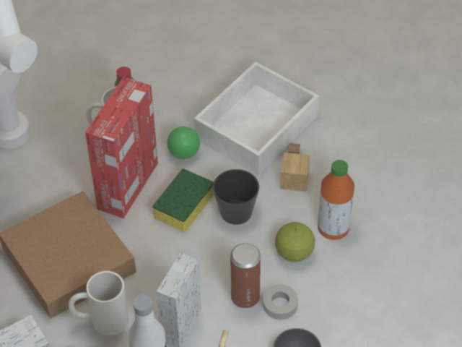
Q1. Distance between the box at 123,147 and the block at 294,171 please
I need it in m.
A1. I'd say 0.35 meters.

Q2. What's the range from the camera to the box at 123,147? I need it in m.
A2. The depth is 2.04 meters.

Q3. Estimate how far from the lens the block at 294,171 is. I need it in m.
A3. About 2.17 meters.

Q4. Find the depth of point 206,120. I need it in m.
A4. It's 2.28 meters away.

